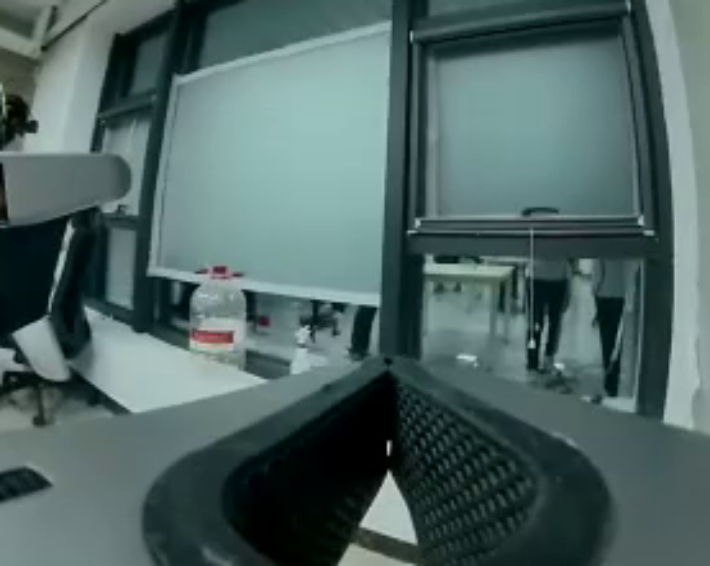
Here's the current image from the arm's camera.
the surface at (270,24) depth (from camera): 74.2 inches
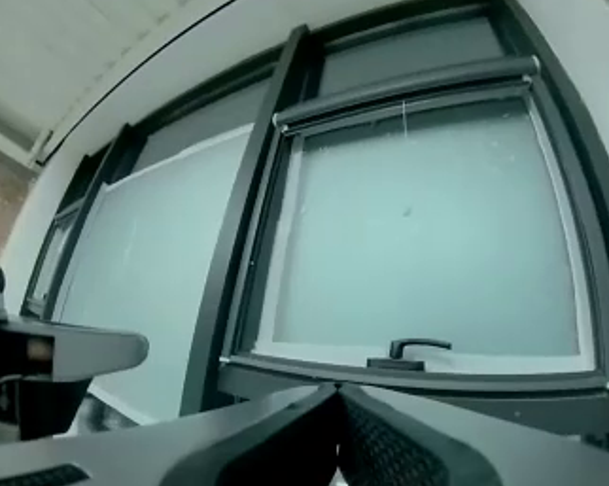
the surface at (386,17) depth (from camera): 43.7 inches
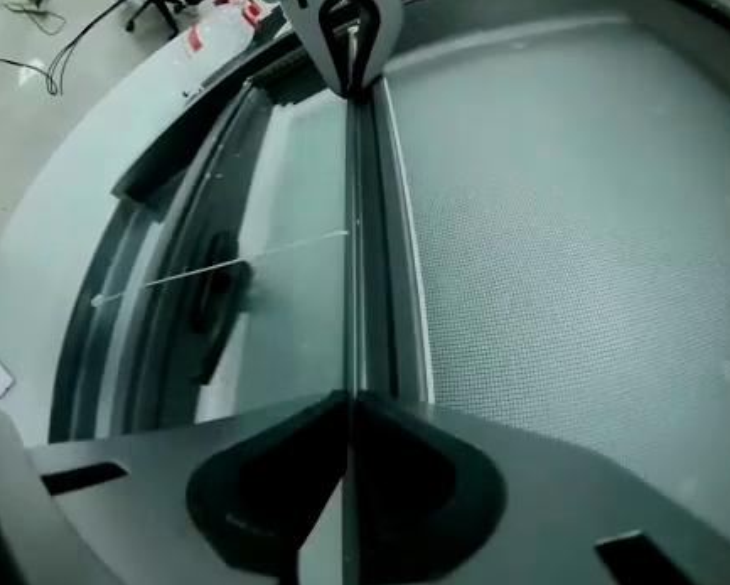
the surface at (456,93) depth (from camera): 10.1 inches
